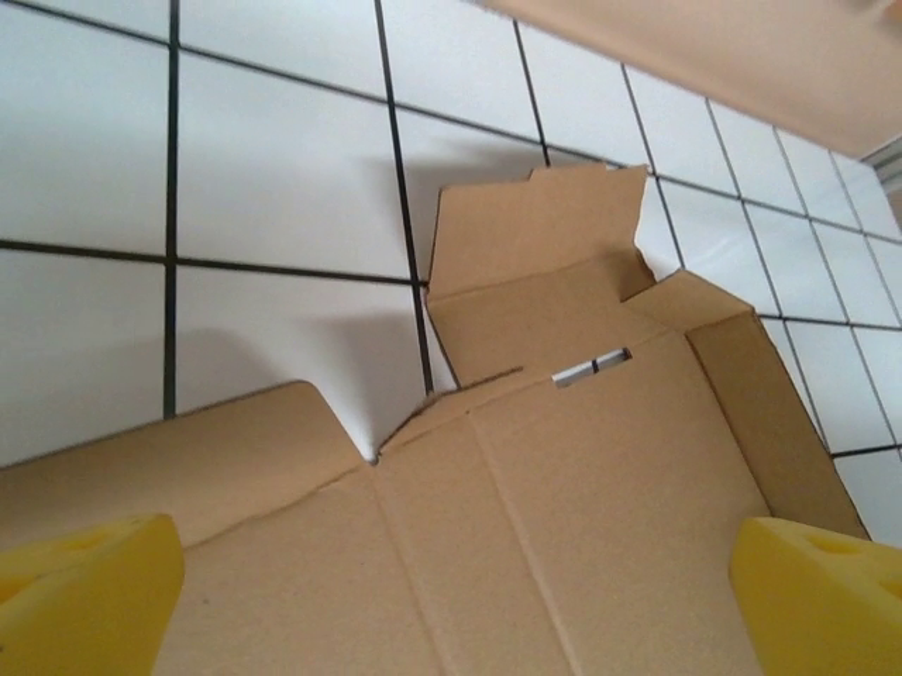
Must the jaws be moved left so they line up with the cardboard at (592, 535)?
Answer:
No.
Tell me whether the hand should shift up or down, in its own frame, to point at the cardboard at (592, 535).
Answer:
Down.
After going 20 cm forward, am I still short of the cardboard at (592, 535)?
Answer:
No.
